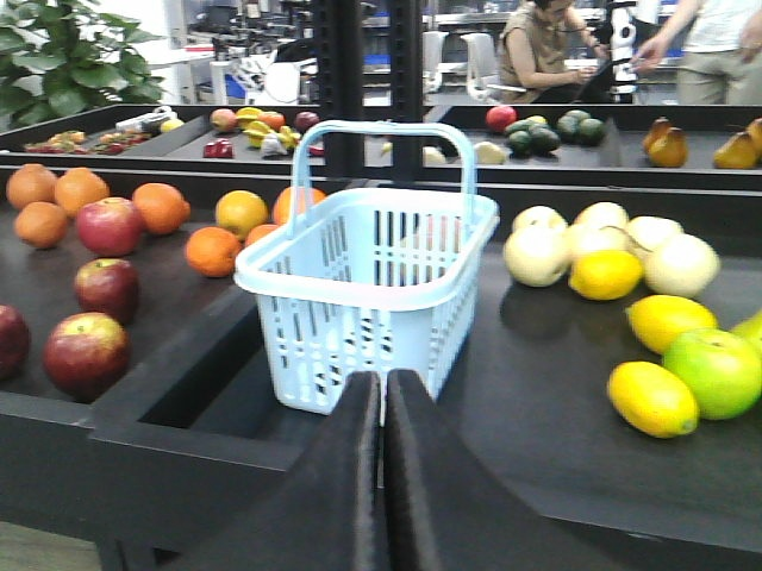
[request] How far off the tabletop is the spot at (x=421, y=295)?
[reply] about 15.4 cm
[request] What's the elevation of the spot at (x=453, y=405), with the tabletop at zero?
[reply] about 0.0 cm
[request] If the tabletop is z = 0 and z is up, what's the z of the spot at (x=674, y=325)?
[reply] about 4.4 cm
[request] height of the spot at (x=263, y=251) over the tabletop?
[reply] about 14.9 cm
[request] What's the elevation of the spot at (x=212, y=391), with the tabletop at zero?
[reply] about 3.1 cm
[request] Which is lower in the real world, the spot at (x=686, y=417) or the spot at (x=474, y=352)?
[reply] the spot at (x=474, y=352)
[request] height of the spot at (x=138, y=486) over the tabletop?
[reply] about 3.5 cm
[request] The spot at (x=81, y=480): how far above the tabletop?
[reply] about 2.0 cm
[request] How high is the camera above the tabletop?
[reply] about 35.8 cm
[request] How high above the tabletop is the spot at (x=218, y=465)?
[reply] about 6.8 cm
